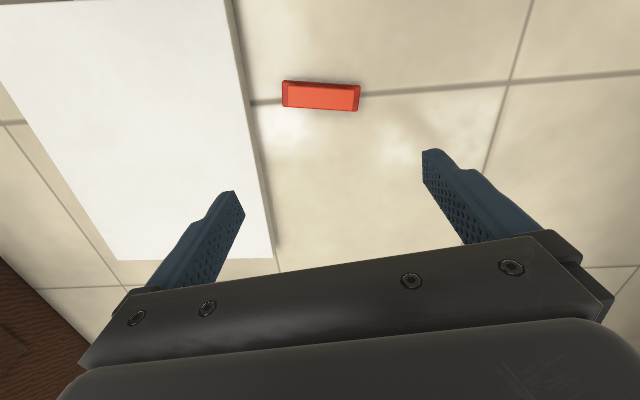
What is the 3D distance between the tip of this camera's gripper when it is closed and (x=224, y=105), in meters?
0.302

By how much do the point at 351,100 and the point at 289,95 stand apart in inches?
3.67

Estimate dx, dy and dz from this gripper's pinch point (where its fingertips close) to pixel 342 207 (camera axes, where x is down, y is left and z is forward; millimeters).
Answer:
(24, -42, 364)

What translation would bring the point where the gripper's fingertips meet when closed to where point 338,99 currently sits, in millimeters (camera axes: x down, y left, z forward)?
(-142, -24, 228)

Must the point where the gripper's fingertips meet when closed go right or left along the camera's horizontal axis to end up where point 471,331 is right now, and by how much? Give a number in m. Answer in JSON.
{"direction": "right", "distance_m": 0.024}

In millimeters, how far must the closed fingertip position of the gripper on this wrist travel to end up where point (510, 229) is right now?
94

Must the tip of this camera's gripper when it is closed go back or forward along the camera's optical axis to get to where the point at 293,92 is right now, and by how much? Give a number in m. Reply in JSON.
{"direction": "forward", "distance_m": 0.224}

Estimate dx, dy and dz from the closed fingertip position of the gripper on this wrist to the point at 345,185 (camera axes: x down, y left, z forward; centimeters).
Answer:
(-1.9, -4.5, 33.7)

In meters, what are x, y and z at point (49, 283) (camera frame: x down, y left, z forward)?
(0.218, 0.706, 0.662)

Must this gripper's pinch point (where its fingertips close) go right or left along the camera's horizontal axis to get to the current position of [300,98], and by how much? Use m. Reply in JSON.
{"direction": "left", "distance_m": 0.033}

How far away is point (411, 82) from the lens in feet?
1.281

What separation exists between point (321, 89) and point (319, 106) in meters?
0.024

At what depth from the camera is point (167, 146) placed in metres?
0.417

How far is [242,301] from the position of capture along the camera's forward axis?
0.064 meters

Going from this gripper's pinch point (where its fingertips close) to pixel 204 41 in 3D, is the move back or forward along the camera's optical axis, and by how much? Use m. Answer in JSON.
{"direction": "forward", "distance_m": 0.185}

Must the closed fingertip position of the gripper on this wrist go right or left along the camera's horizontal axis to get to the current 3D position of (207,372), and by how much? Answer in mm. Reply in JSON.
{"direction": "left", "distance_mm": 26}

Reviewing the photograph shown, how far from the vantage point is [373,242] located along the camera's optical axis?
565 millimetres

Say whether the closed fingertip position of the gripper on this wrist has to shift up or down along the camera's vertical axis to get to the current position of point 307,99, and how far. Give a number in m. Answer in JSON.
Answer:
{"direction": "up", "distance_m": 0.142}

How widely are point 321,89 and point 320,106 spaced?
24mm

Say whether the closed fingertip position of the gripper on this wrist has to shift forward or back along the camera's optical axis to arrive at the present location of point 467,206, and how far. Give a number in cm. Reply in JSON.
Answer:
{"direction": "back", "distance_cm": 5.9}
